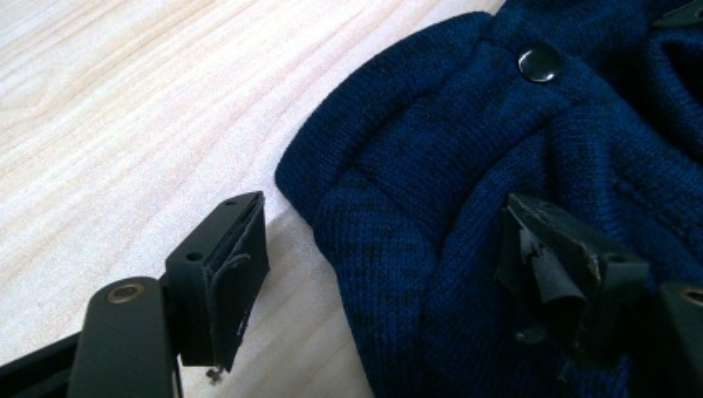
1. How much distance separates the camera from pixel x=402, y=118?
98 millimetres.
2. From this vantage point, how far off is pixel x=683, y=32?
105 millimetres.
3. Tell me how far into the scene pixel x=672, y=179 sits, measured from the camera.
91 millimetres.
